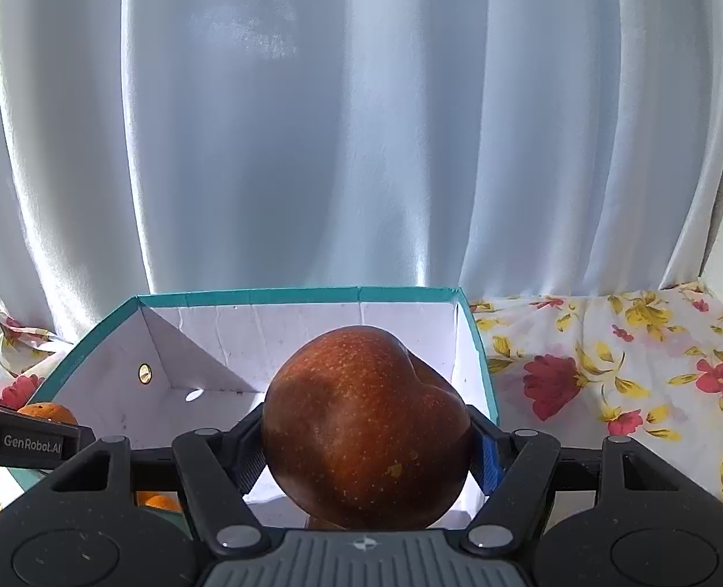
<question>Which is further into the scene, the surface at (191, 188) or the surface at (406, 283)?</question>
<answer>surface at (406, 283)</answer>
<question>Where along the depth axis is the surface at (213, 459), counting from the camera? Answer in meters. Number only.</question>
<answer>0.079</answer>
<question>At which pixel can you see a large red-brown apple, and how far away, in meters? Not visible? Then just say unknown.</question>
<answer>(360, 427), 0.092 m</answer>
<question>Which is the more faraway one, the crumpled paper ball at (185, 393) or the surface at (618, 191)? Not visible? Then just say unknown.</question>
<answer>unknown</answer>
